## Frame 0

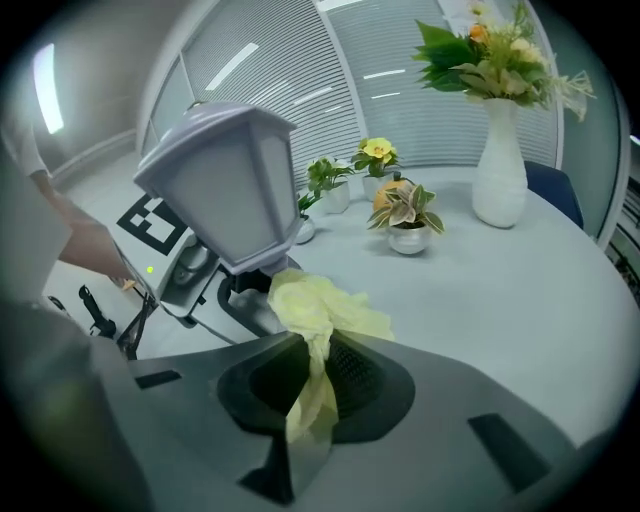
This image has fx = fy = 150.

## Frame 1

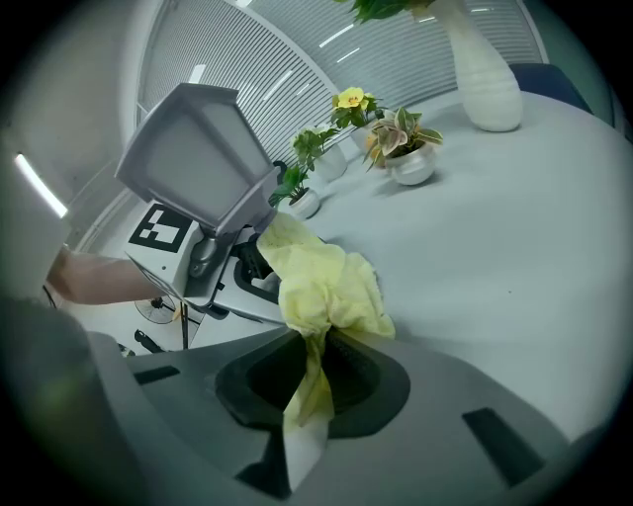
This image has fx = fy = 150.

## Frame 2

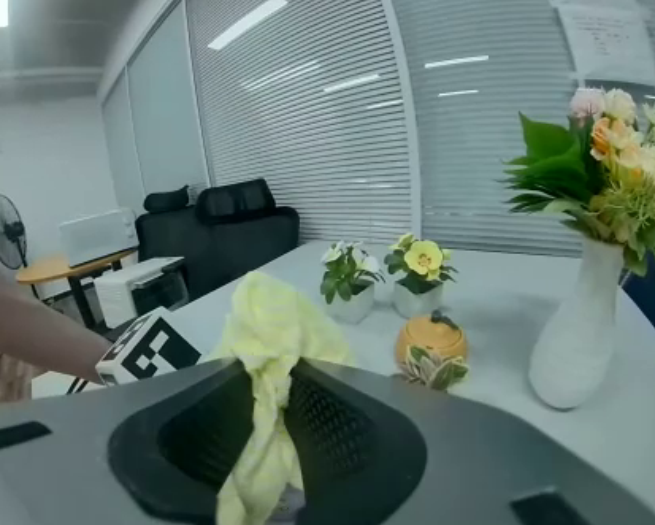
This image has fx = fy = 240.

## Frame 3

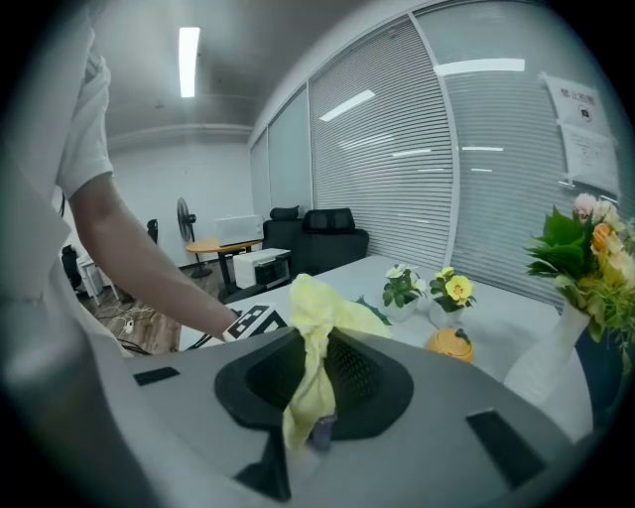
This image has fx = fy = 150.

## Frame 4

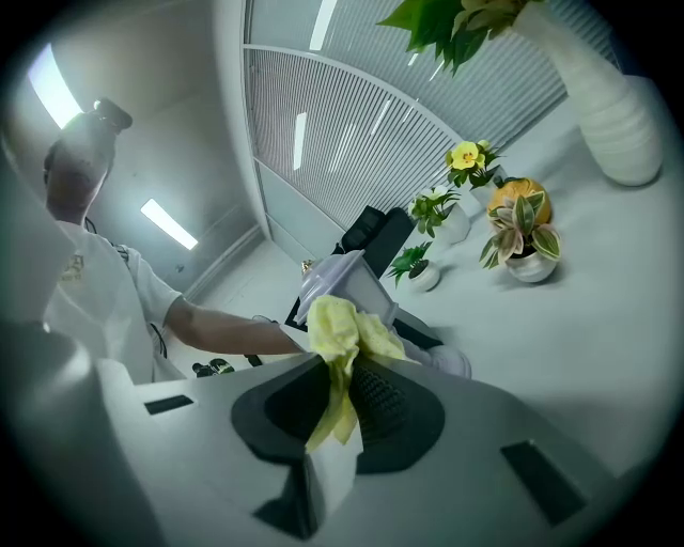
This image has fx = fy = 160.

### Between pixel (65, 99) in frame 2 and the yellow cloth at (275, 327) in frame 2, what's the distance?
149.2 inches

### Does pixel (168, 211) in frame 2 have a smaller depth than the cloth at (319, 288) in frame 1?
no

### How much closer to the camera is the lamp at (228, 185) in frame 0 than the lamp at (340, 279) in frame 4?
2.4 inches

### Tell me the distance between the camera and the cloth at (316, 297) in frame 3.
3.7 inches

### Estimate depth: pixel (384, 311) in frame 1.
4.0 inches

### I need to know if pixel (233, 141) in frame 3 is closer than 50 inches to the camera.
no

